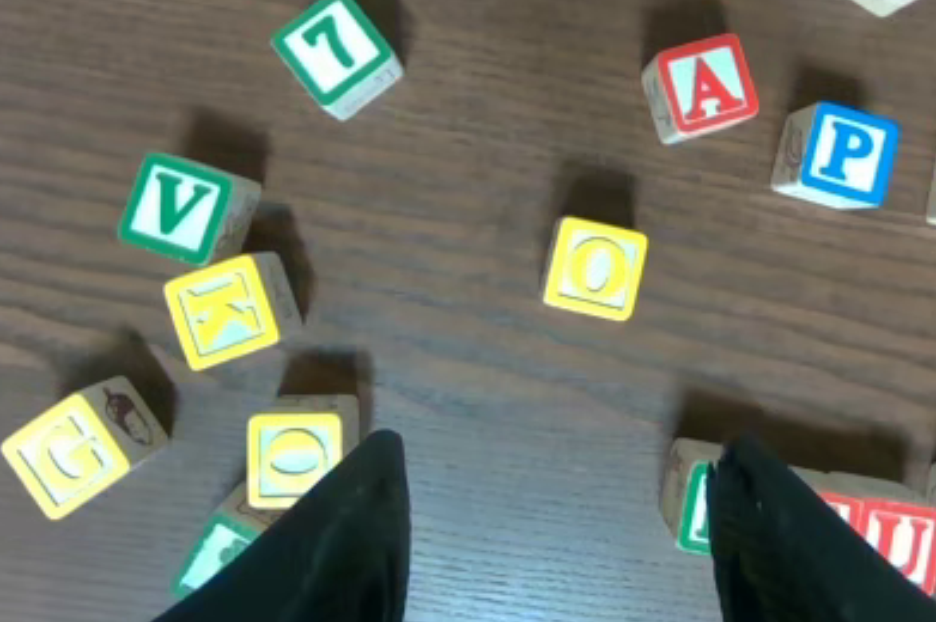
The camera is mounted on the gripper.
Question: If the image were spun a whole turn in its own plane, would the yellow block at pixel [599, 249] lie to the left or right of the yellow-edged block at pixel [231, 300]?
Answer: Right.

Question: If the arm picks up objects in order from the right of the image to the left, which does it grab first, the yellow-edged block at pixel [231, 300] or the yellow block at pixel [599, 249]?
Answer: The yellow block.

